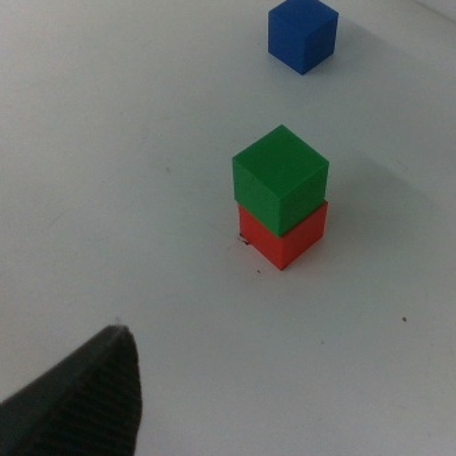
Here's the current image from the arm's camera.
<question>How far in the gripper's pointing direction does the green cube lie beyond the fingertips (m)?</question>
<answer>0.315 m</answer>
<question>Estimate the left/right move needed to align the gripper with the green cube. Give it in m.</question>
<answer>0.017 m to the left</answer>
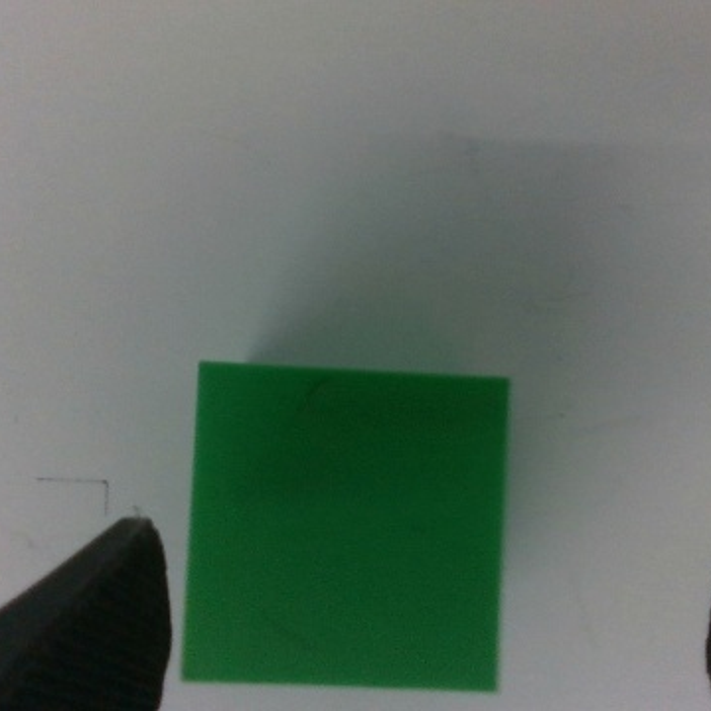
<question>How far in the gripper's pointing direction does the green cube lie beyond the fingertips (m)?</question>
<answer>0.023 m</answer>
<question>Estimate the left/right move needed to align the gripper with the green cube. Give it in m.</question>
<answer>0.014 m to the left</answer>
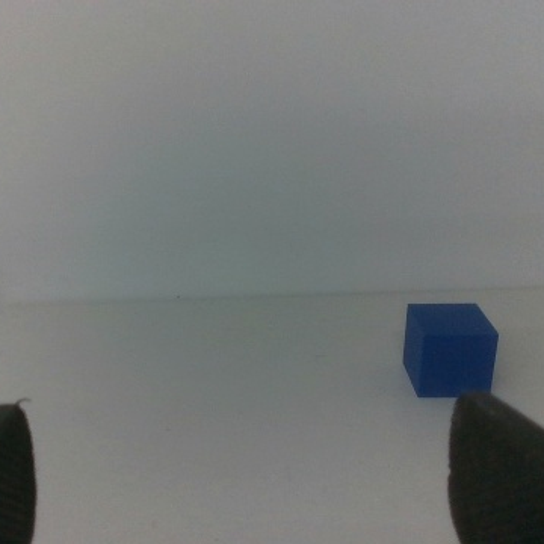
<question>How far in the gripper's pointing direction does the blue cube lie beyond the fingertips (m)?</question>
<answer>0.313 m</answer>
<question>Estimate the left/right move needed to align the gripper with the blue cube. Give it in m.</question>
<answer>0.151 m to the right</answer>
